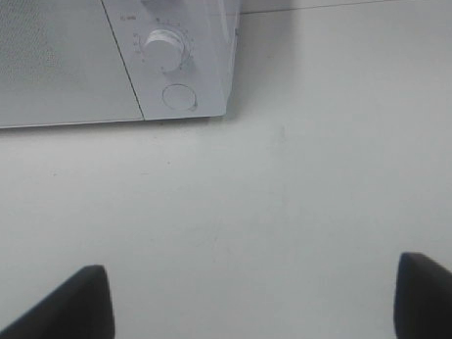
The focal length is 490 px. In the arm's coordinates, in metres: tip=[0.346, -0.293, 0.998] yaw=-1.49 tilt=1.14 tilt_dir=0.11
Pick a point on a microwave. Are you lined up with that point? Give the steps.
Microwave: at (48, 36)
Where the gripper would land if lowered straight down: below the image
Error right in the image ≈ -0.185 m
Error up in the image ≈ 0.350 m
Image right, in the arm's axes = (cos(yaw), sin(yaw)) = (cos(-1.49), sin(-1.49)) = (0.081, -0.997)
Image up, in the arm's axes = (-sin(yaw), cos(yaw)) = (0.997, 0.081)
Move = error right × image right + error up × image up = -0.185 × (0.081, -0.997) + 0.350 × (0.997, 0.081) = (0.334, 0.213) m
Goal = tip + move = (0.346, -0.293) + (0.334, 0.213) = (0.680, -0.080) m
Distance to move = √(0.334² + 0.213²) = 0.396 m
Lined up (within 0.02 m)? 0.396 ≥ 0.02, so no
